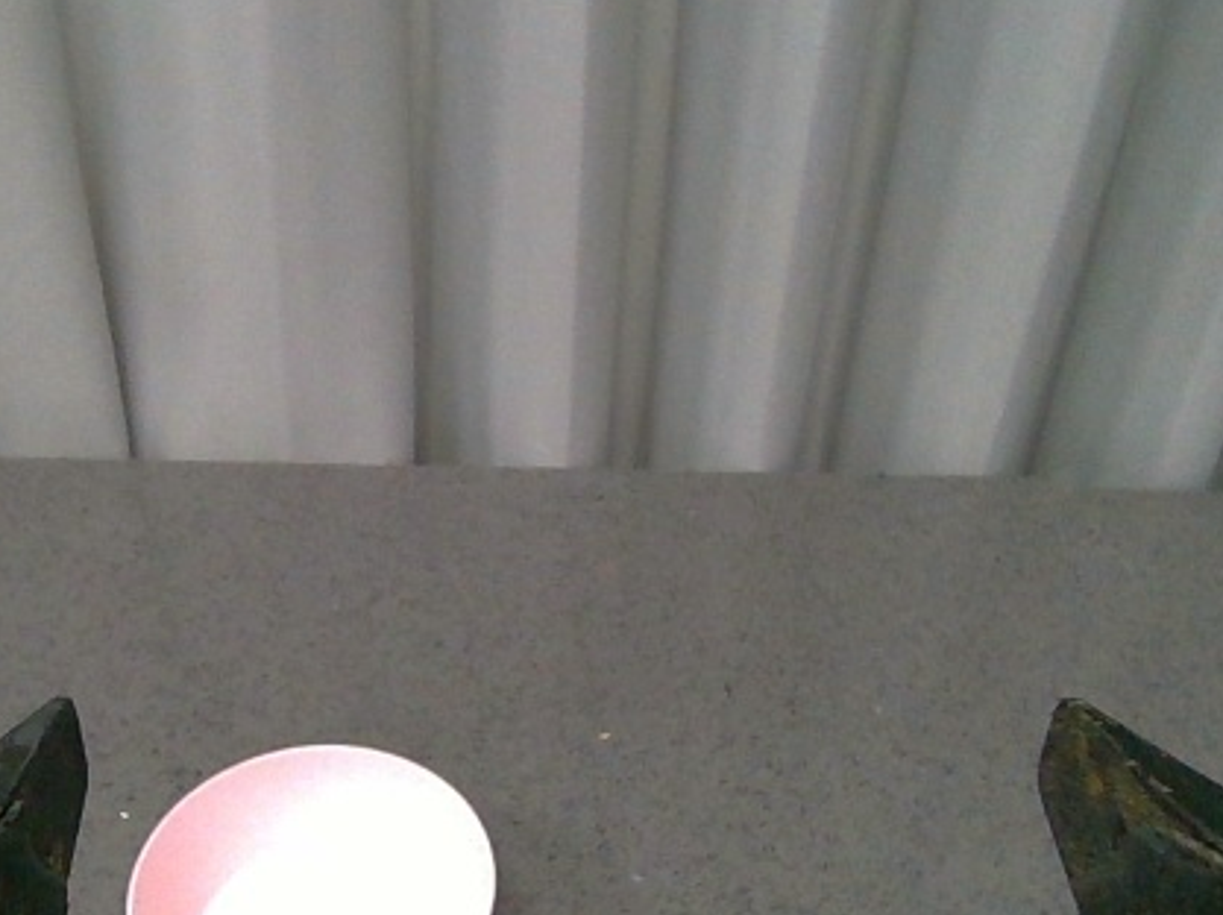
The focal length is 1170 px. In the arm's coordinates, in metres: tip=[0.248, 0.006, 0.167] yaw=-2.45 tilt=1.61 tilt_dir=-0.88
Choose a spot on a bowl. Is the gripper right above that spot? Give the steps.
Bowl: pixel (309, 904)
Going straight down, the gripper lands: below the picture
Offset right in the picture ≈ -0.065 m
Offset up in the picture ≈ 0.220 m
Picture right, in the arm's axes = (cos(yaw), sin(yaw)) = (cos(-2.45), sin(-2.45)) = (-0.770, -0.638)
Picture up, in the arm's axes = (-sin(yaw), cos(yaw)) = (0.638, -0.770)
Move = offset right * picture right + offset up * picture up = -0.065 * (-0.770, -0.638) + 0.220 * (0.638, -0.770) = (0.190, -0.128) m
Target = tip + move = (0.248, 0.006) + (0.190, -0.128) = (0.438, -0.122) m
Length of the move = sqrt(0.190^2 + (-0.128)^2) = 0.229 m
Lined up (within 0.02 m)? 0.229 >= 0.02, so no
